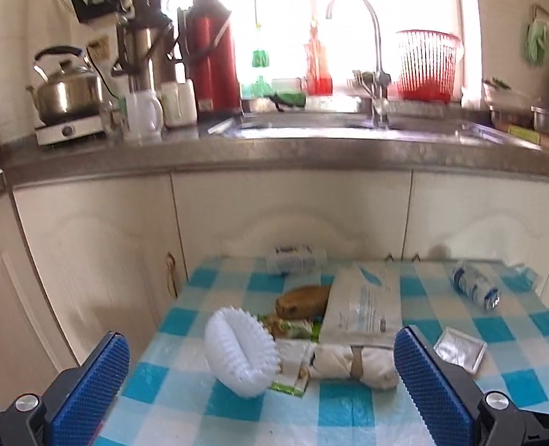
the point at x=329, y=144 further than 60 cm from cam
No.

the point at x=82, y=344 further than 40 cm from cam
Yes.

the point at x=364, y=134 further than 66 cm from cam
No.

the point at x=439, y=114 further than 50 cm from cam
Yes.

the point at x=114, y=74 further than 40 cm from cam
Yes.

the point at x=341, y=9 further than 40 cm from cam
Yes.

